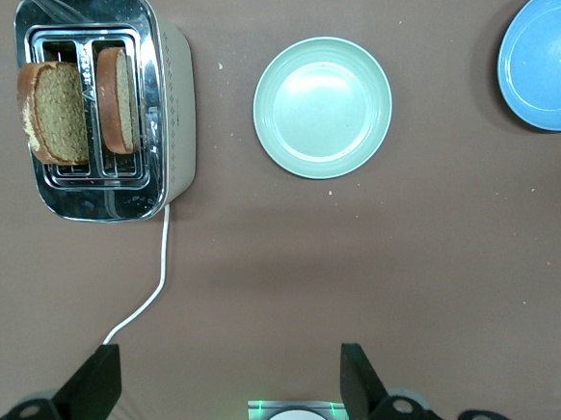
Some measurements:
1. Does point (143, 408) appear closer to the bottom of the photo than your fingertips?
Yes.
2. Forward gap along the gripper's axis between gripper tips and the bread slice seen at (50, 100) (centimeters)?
I'd say 21.9 centimeters.
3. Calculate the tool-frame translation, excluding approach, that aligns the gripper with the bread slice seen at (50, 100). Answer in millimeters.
You'd move 194 millimeters to the left and 153 millimeters up.
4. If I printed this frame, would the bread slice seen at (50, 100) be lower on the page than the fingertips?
No.
